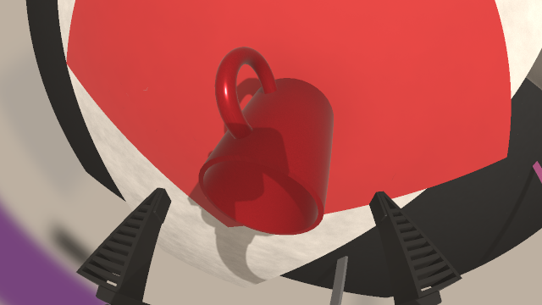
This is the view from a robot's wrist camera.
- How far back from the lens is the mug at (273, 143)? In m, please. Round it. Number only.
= 0.09
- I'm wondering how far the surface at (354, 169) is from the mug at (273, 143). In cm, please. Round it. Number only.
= 12
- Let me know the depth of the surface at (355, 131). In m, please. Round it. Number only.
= 0.16
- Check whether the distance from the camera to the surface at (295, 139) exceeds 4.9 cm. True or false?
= true
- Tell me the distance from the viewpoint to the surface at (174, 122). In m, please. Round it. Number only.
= 0.21
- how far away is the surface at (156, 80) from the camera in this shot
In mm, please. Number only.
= 179
